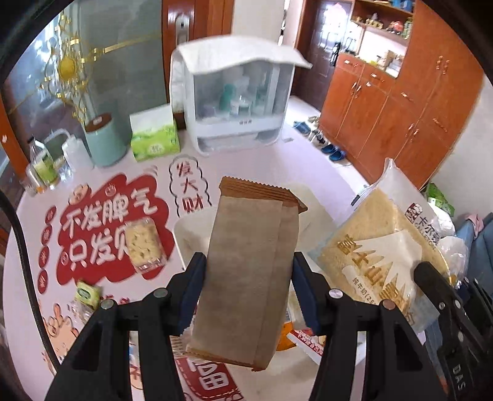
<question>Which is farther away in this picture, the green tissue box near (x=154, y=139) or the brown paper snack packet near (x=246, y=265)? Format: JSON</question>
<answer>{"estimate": "green tissue box"}</answer>
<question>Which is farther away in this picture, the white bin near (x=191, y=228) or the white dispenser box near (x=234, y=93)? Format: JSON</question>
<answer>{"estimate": "white dispenser box"}</answer>
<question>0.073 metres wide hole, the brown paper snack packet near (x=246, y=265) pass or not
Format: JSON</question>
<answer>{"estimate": true}</answer>
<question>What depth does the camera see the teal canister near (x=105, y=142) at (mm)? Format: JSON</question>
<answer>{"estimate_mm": 383}</answer>
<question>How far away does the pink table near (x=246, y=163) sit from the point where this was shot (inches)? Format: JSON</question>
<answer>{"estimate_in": 18.9}</answer>
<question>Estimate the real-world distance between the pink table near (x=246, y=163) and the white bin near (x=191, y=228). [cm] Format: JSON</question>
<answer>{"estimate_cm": 25.3}</answer>
